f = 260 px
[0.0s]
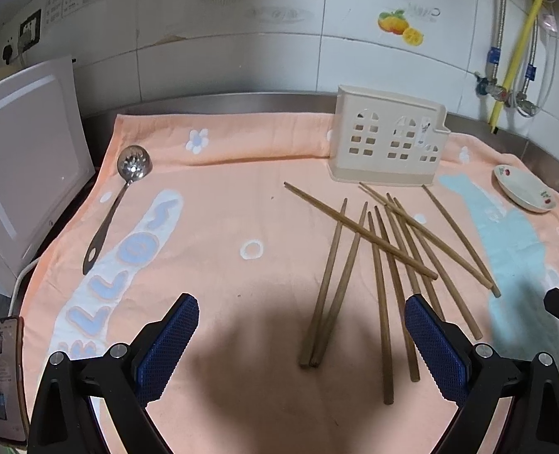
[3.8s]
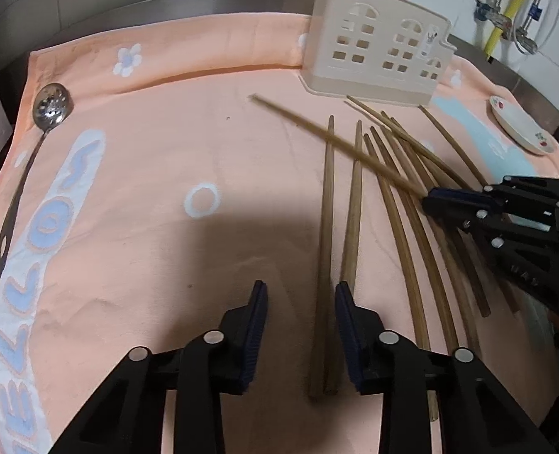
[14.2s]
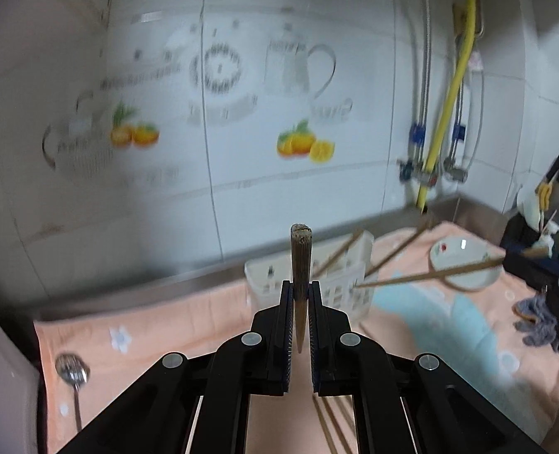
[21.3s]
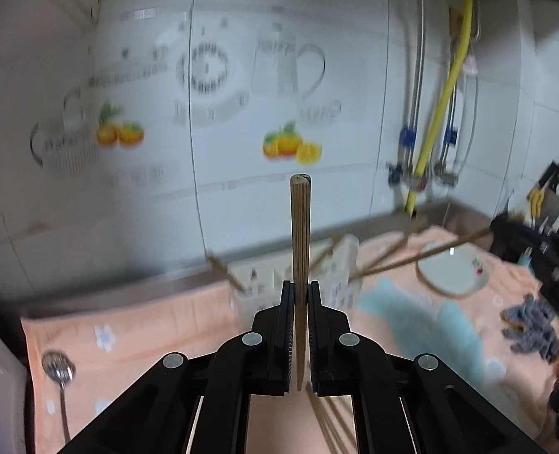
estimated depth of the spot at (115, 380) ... 11.2 inches
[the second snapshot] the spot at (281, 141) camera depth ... 8.2 inches
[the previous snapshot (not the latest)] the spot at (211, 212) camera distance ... 14.2 inches
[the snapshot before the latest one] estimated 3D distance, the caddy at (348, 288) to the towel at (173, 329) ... 10.7 inches
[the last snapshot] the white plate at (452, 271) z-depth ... 19.3 inches
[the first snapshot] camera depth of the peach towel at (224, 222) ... 12.2 inches
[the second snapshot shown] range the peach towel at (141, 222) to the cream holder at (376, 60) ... 11.2 inches
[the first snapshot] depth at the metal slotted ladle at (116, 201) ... 13.5 inches
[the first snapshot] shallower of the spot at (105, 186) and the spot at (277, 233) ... The spot at (277, 233)
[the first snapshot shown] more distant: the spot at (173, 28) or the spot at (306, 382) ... The spot at (173, 28)
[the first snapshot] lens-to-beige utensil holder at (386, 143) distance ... 13.5 inches
